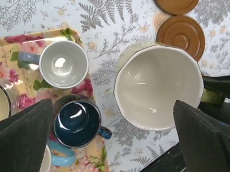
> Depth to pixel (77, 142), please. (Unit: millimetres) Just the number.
363
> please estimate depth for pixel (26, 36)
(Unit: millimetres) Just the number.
367
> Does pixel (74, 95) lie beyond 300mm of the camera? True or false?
True
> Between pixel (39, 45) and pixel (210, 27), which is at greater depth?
pixel (210, 27)
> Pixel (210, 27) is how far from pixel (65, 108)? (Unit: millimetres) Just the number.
348
